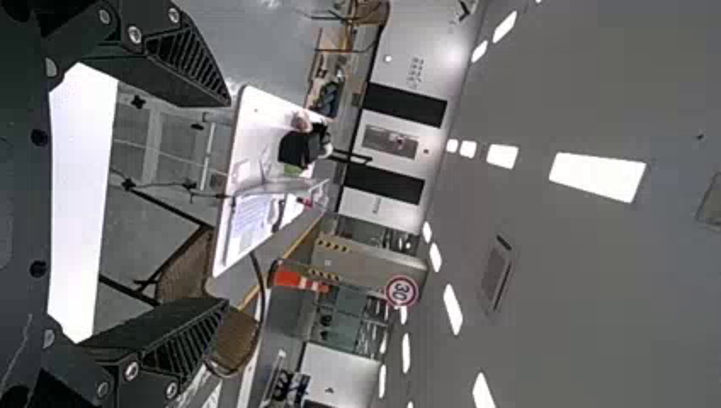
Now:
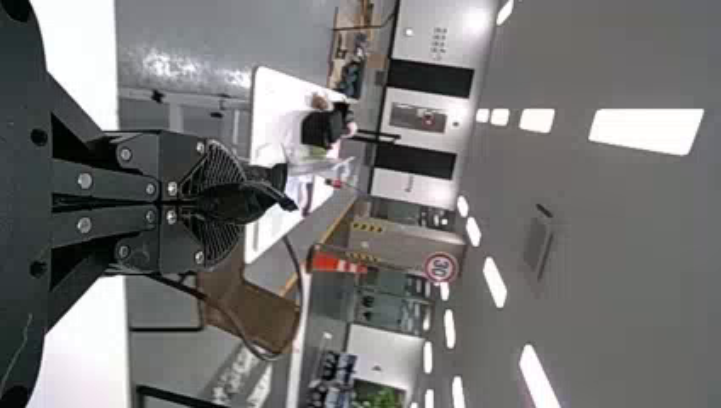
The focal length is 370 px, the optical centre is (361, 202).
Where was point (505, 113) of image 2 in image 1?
[474, 145]
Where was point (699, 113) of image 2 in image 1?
[642, 166]
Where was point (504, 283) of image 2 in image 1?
[461, 310]
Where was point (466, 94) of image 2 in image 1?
[438, 124]
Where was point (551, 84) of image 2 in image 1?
[517, 123]
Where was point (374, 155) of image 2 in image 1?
[345, 174]
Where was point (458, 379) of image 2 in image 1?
[410, 405]
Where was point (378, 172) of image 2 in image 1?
[347, 191]
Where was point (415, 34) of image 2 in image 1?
[394, 62]
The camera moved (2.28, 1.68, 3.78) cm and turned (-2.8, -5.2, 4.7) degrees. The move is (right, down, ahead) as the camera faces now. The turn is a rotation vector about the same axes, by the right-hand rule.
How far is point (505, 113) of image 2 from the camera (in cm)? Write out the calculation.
Same point in image 1: (474, 145)
Lens distortion: small
Without the rotation = (474, 145) rotated by (2.8, 5.2, -4.7) degrees = (507, 113)
Disparity in x = 507 - 505 = 2 px, too small to triangulate
Depth ~ 644.1 cm
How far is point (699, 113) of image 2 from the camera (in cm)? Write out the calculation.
Same point in image 1: (642, 166)
Lens distortion: small
Without the rotation = (642, 166) rotated by (2.8, 5.2, -4.7) degrees = (696, 118)
Disparity in y = 118 - 113 = 5 px, too small to triangulate
Depth ~ 208.6 cm
